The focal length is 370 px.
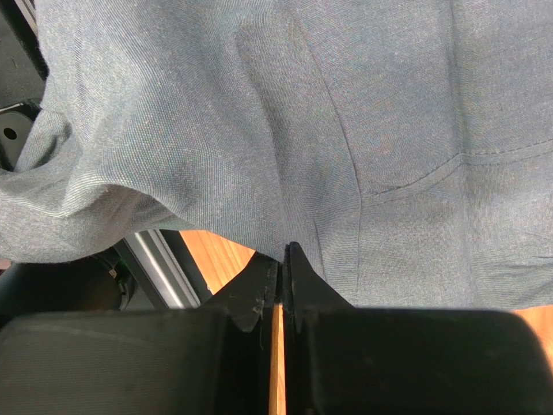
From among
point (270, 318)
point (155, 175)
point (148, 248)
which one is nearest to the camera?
point (270, 318)

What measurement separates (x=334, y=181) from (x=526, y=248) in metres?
0.11

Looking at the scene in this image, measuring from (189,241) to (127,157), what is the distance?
4.39 inches

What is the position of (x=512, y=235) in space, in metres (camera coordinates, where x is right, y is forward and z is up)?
(0.127, 0.197, -0.015)

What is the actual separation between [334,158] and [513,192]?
94mm

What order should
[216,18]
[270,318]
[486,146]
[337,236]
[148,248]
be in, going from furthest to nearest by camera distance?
[148,248] → [337,236] → [486,146] → [216,18] → [270,318]

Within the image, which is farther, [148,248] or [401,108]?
[148,248]

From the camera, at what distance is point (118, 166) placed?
0.12 metres

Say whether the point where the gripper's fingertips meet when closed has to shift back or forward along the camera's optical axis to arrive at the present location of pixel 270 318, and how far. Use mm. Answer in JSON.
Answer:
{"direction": "back", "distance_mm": 71}

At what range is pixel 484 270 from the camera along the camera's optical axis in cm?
21.0

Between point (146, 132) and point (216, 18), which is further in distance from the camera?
point (216, 18)

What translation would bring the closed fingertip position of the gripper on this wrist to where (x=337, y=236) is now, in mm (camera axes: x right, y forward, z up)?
(31, 54, 1)

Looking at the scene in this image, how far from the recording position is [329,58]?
6.37 inches

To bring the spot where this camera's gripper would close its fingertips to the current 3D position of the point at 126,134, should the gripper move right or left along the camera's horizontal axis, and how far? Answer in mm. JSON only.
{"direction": "left", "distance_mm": 50}

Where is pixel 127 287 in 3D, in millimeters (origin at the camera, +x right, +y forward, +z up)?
(-91, 228, -49)

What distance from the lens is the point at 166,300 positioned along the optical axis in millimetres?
249

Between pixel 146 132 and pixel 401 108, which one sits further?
pixel 401 108

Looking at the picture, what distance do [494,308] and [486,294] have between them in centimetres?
1.4

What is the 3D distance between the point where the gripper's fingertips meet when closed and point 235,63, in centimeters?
8.1

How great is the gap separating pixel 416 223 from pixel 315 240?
5.5 cm

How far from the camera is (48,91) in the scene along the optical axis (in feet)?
0.55

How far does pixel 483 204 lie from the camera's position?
0.19m

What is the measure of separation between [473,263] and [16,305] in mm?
234

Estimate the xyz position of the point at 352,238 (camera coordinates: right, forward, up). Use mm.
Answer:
(42, 205, -17)

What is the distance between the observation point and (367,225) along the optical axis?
20.2 cm

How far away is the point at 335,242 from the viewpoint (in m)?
0.20

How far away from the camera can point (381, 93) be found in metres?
0.17
